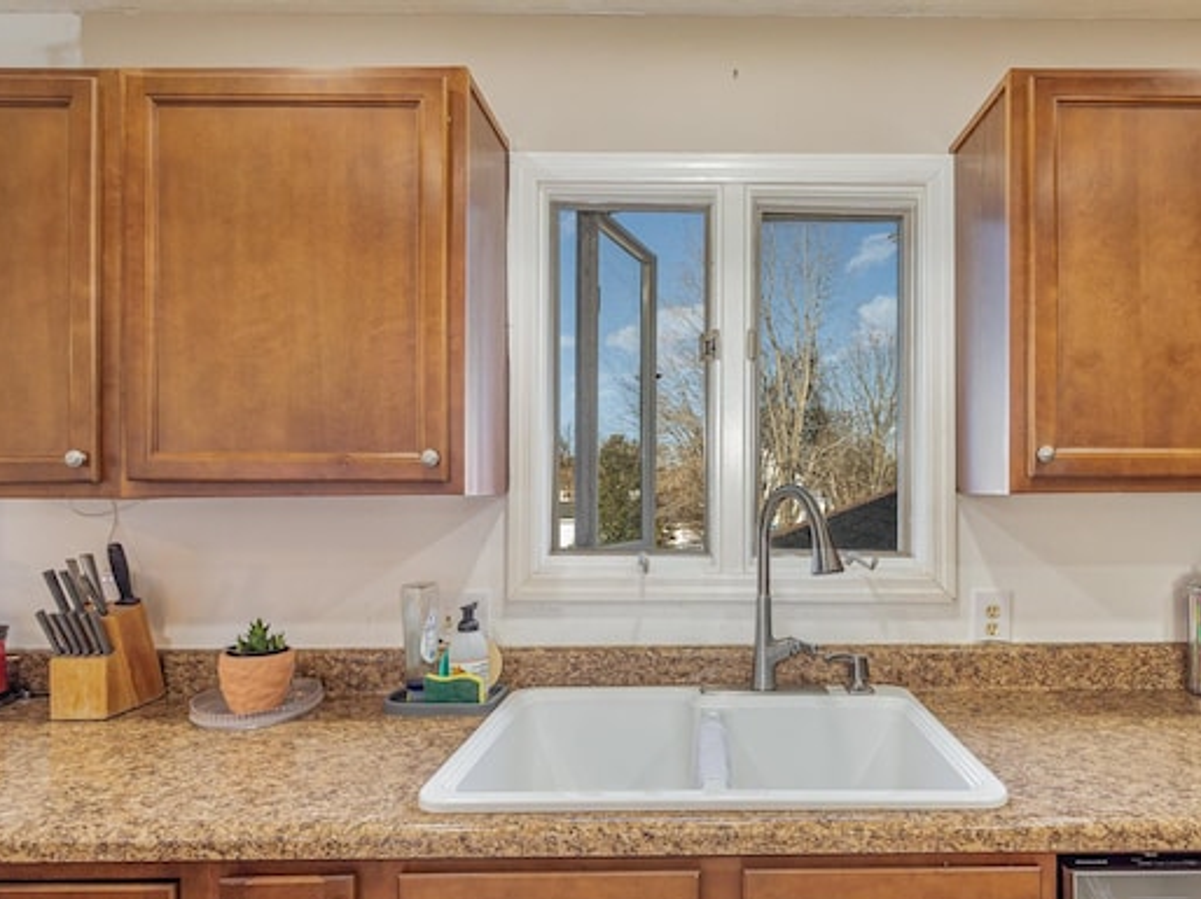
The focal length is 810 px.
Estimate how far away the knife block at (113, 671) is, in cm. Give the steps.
Edges: (110, 605), (110, 718)
Actual size ~ 21.8 cm
Size in the image = 718 - 605 = 113 px
Distance from the camera = focal length * actual size / size in the image = 810 * 21.8 / 113 = 156.3 cm
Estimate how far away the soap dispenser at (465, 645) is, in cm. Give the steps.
Edges: (471, 598), (471, 675)
Actual size ~ 15.4 cm
Size in the image = 675 - 598 = 77 px
Distance from the camera = focal length * actual size / size in the image = 810 * 15.4 / 77 = 162.0 cm
